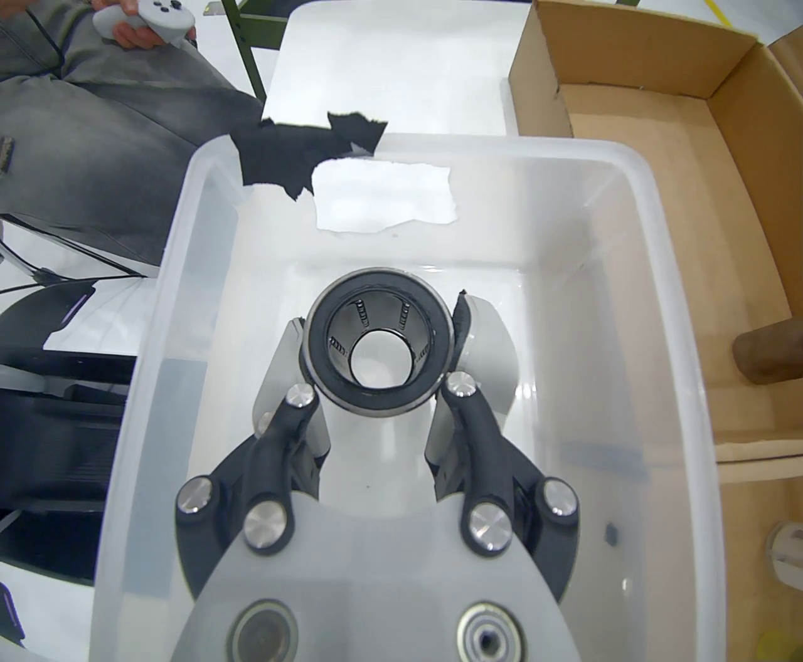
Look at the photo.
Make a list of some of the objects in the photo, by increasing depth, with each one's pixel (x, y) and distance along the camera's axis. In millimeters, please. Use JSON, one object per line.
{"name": "black tape", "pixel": [287, 156], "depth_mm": 132}
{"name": "clear plastic bin", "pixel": [569, 240], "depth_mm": 164}

